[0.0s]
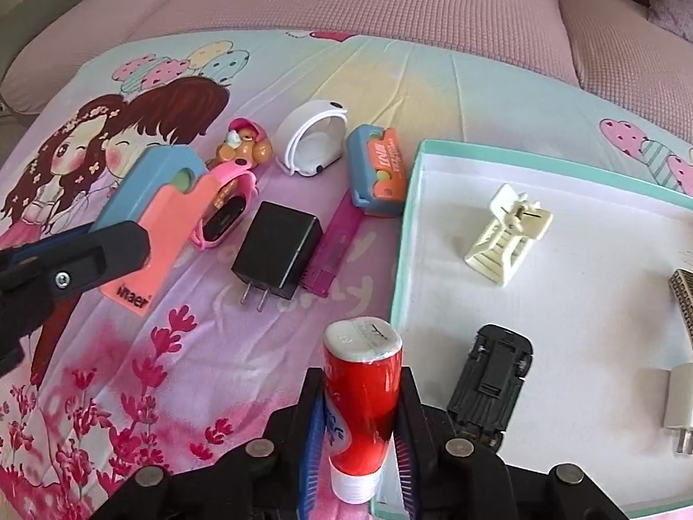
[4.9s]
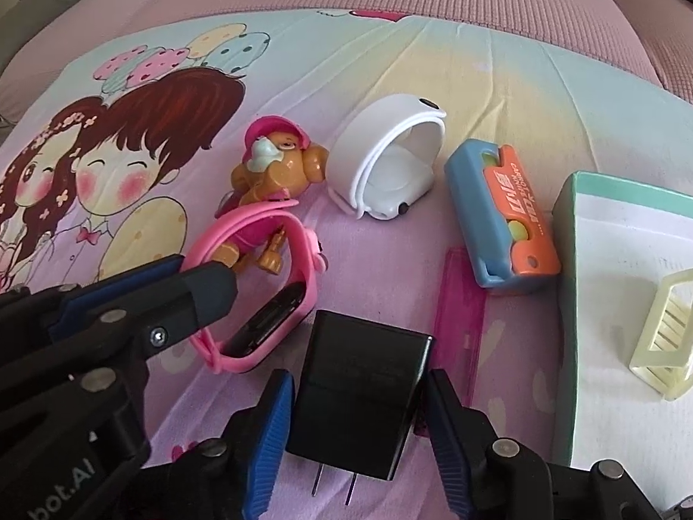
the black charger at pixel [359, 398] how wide 3.9 cm
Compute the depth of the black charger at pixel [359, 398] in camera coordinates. 11.2 cm
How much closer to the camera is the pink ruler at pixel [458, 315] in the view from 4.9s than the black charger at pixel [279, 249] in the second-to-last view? 7.5 cm
